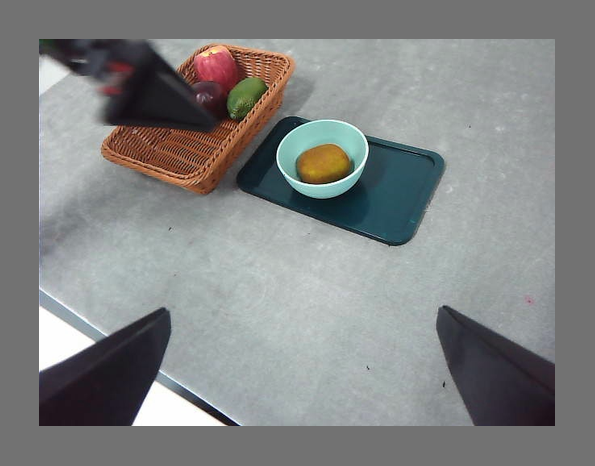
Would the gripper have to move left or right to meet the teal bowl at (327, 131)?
Right.

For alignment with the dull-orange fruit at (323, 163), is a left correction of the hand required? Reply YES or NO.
NO.

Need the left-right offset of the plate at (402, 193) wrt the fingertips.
Right by 13.2 cm.

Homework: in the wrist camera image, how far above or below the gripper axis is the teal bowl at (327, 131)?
Up by 1.9 cm.

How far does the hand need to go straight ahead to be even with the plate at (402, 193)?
Roughly 37.0 cm.

